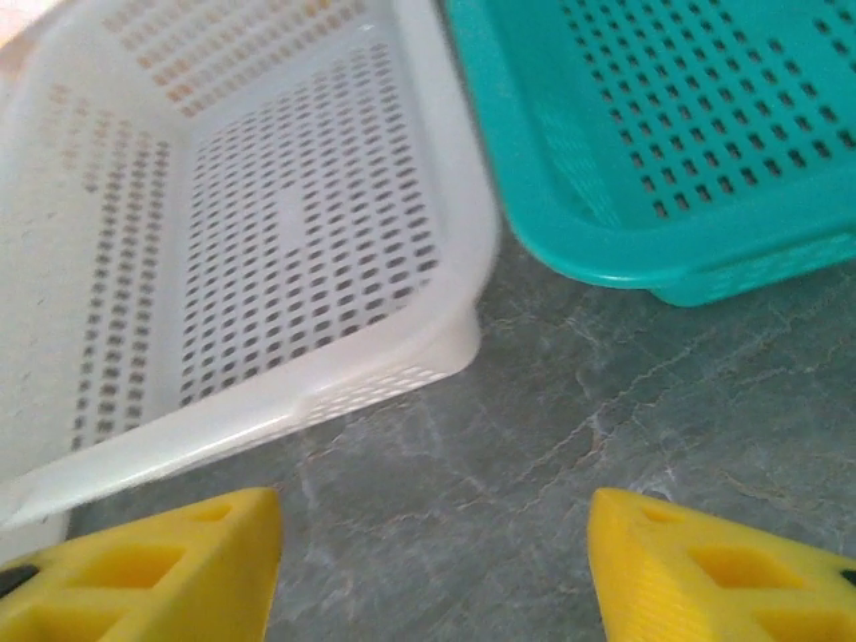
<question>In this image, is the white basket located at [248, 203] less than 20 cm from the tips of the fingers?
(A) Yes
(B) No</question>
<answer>B</answer>
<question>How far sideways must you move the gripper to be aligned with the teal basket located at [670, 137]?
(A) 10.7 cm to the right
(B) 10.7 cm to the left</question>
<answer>A</answer>
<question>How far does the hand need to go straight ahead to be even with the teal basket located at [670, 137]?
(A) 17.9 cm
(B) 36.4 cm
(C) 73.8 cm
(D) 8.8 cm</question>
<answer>A</answer>
